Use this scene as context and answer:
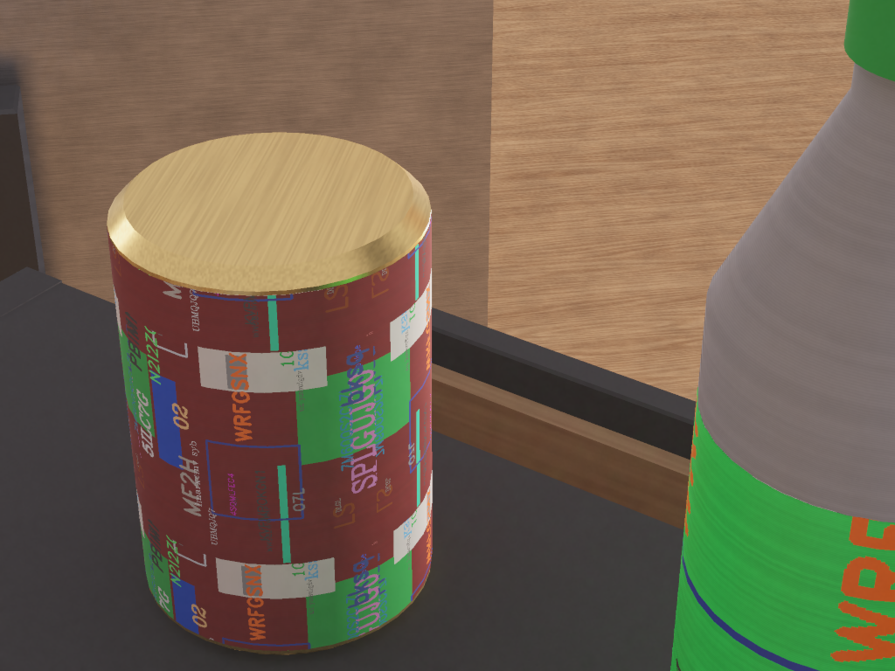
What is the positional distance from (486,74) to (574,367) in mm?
1453

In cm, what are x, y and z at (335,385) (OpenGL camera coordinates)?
(-2.5, -1.1, -38.8)

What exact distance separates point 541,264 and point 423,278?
2712 millimetres

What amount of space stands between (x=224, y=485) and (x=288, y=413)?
0.026m

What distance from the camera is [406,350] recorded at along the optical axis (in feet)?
1.312

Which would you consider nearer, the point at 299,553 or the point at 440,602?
the point at 299,553

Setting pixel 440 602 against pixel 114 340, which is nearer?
pixel 440 602

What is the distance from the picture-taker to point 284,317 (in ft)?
1.230

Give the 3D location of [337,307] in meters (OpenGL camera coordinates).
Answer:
(-0.024, 0.006, -0.378)

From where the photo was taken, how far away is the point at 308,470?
397mm

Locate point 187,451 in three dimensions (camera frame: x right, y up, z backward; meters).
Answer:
(-0.059, -0.026, -0.399)

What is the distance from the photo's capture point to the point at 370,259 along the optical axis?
38.0cm

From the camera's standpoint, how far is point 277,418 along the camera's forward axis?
389mm

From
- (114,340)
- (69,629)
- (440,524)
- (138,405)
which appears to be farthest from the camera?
(114,340)

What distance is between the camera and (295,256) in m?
0.376

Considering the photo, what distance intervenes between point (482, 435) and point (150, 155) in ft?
4.754

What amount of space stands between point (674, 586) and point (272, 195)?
148 millimetres

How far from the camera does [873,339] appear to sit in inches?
10.73

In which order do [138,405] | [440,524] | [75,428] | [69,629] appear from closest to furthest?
[138,405] < [69,629] < [440,524] < [75,428]

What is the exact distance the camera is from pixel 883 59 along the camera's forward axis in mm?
265

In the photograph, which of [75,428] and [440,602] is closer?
[440,602]

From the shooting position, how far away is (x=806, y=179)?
0.283 metres

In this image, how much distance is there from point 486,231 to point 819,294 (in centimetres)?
183.1
